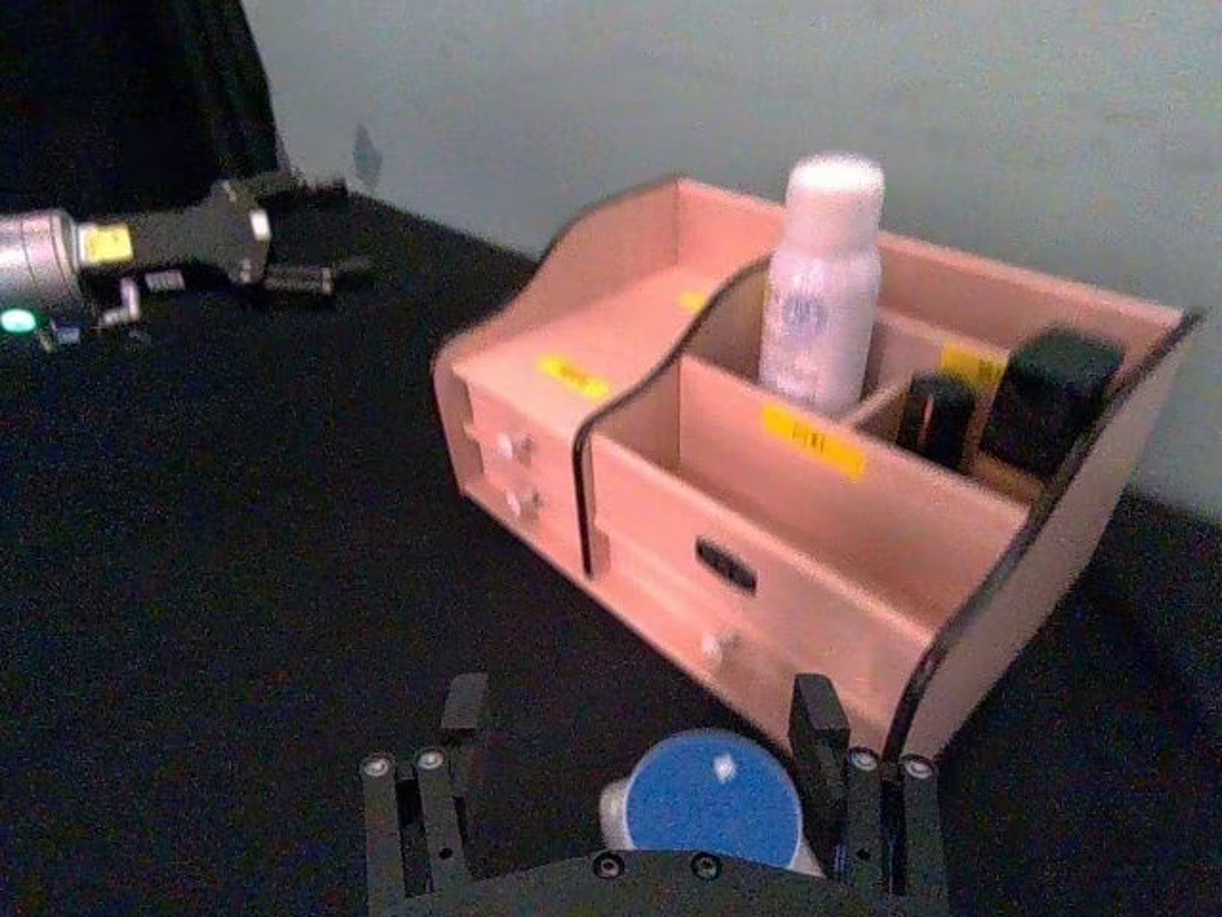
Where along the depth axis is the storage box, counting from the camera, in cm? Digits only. 34.1
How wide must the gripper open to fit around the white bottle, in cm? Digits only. 4.1
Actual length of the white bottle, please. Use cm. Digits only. 9.6
